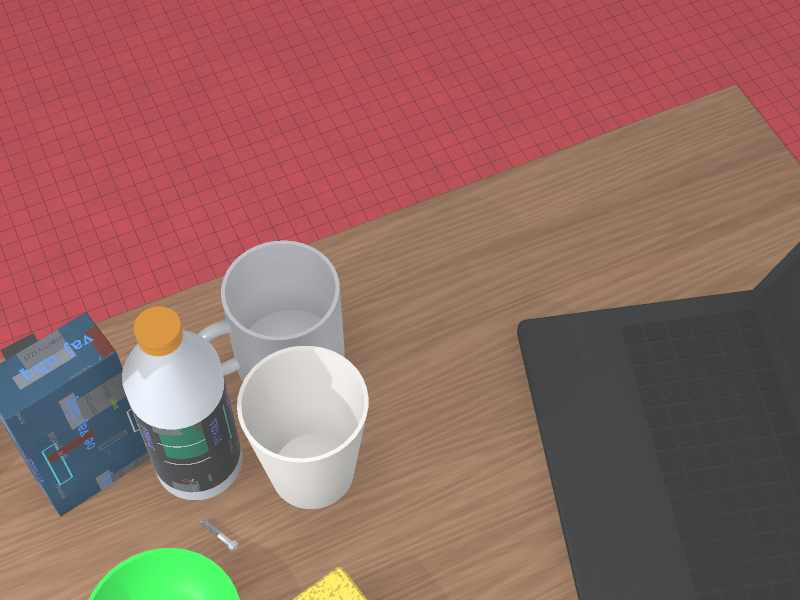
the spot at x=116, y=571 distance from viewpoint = 36.3 inches
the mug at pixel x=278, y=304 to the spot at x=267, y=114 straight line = 46.7 inches
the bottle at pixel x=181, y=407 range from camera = 34.1 inches
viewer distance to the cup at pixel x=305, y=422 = 39.2 inches
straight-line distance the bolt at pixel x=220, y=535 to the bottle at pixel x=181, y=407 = 5.6 inches
